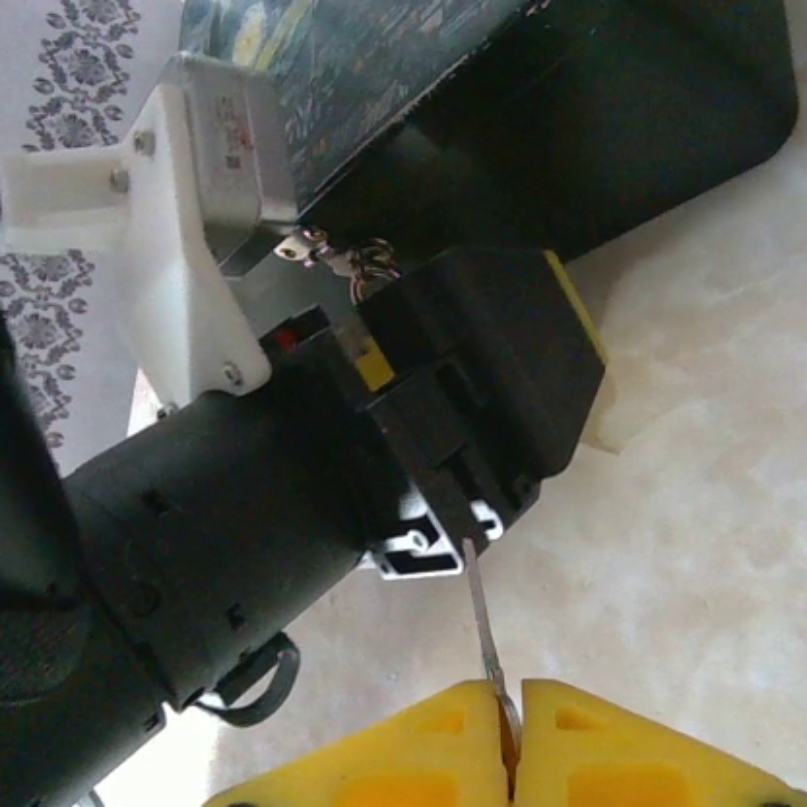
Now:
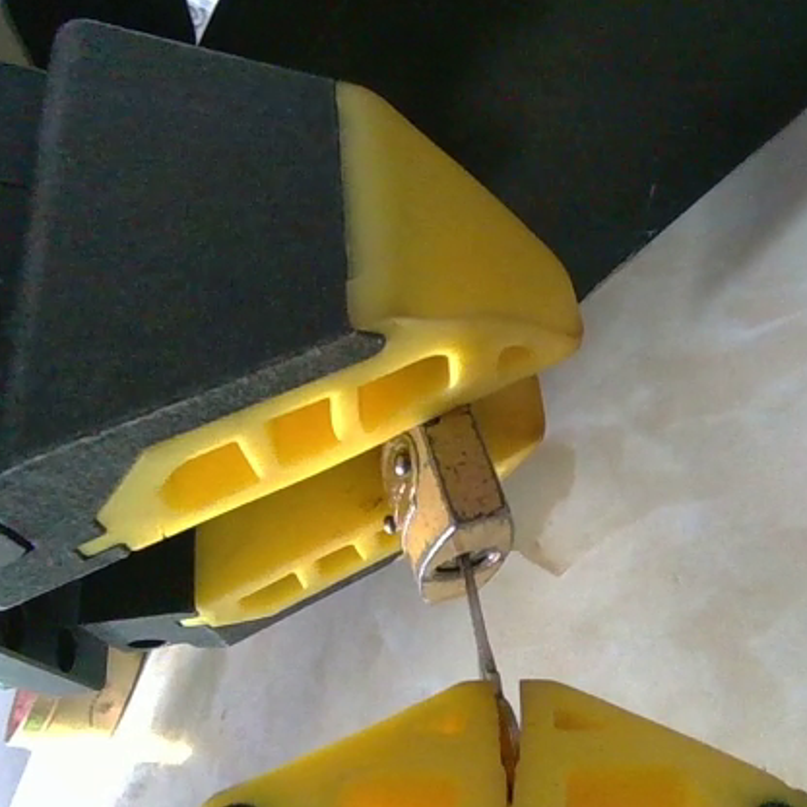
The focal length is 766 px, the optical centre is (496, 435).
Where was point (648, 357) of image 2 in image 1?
[657, 311]
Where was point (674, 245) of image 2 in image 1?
[662, 234]
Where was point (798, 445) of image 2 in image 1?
[763, 362]
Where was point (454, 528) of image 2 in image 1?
moved
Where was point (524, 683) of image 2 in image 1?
on the gripper
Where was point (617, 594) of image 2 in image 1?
[663, 459]
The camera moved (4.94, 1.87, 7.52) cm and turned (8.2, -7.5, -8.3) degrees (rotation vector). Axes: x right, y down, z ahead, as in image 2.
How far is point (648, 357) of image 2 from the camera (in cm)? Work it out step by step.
In image 1: (657, 311)
Lens distortion: small
Without the rotation = (657, 311) rotated by (-8.2, 7.5, 8.3) degrees = (772, 451)
Parallax in x = 772 − 648 = 124 px
Pixels from centre = 772 − 496 = 276 px
Depth = (focal length × move right − pixels from centre × move ahead) / parallax = (766 × 4.94 − 276 × 7.52) / 124 = (3784.04 − 2075.52) / 124 = 1708.52 / 124 = 13.8 cm
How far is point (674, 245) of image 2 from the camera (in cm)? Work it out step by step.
In image 1: (662, 234)
Lens distortion: small
Without the rotation = (662, 234) rotated by (-8.2, 7.5, 8.3) degrees = (785, 375)
Parallax in y = 375 − 245 = 130 px
Pixels from centre = 375 − 435 = -60 px
Depth = (focal length × move down − pixels from centre × move ahead) / parallax = (766 × 1.87 − (-60) × 7.52) / 130 = (1432.42 − (-451.2)) / 130 = 1883.62 / 130 = 14.5 cm
